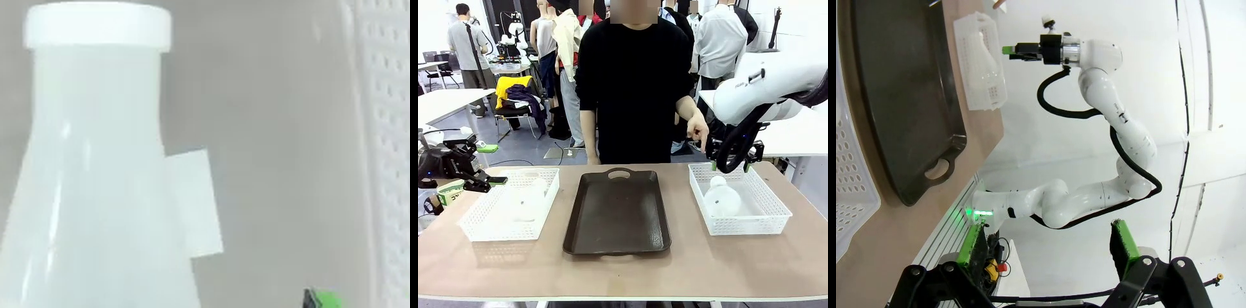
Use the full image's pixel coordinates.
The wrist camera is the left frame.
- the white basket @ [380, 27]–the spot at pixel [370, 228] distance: 9.8 cm
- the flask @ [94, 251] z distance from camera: 18.5 cm
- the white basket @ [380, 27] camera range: 22.0 cm
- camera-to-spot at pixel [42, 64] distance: 19.0 cm
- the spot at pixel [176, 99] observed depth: 24.4 cm
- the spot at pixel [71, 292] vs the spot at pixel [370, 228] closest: The spot at pixel [71, 292]
